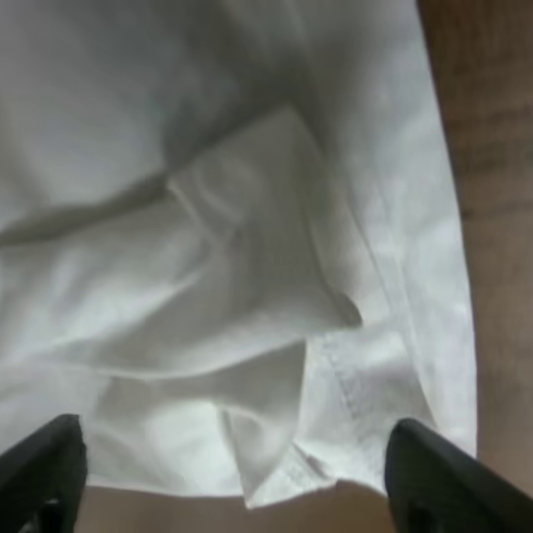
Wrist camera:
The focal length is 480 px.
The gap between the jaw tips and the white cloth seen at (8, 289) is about 78 millimeters.
